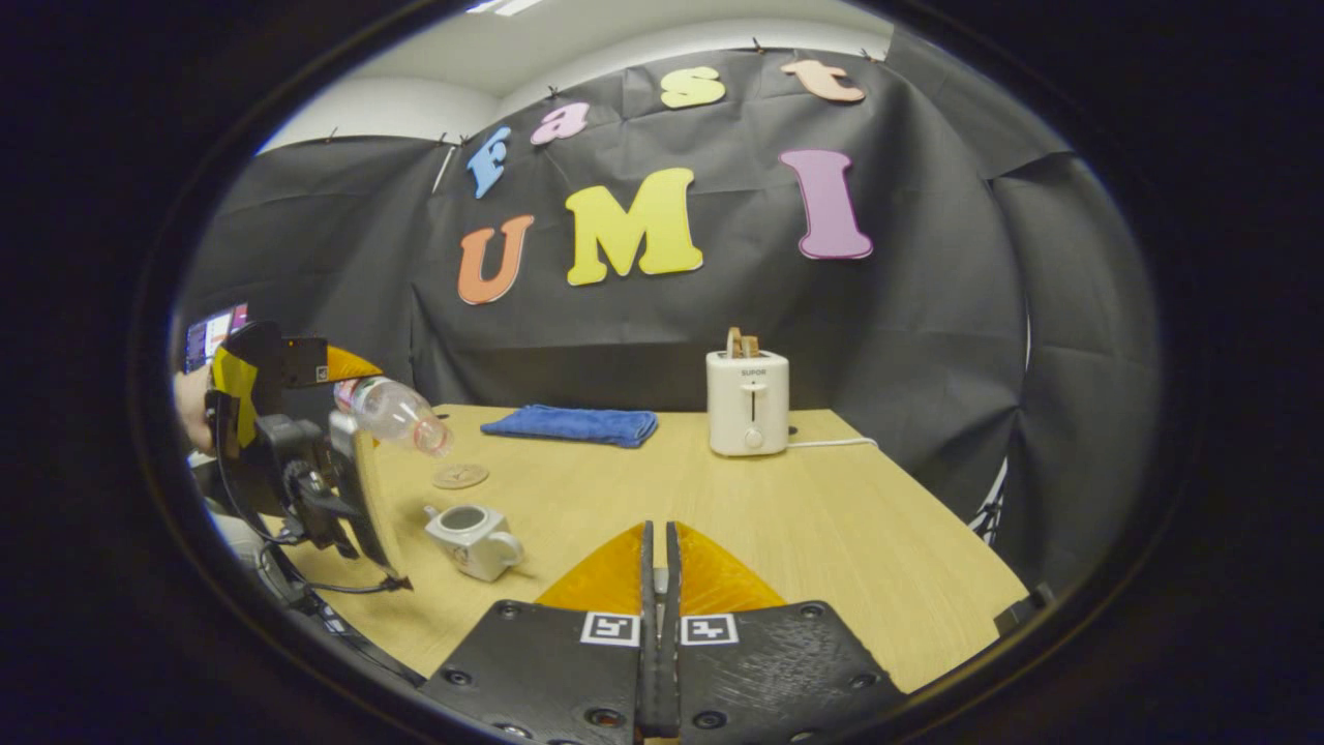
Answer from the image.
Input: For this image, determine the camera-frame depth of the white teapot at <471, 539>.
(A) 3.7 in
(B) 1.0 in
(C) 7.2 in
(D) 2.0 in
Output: C
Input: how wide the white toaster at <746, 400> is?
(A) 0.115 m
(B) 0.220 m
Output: A
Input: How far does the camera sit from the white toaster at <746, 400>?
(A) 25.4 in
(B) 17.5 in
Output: B
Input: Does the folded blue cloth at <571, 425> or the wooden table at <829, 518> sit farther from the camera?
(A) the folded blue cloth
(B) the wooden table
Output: A
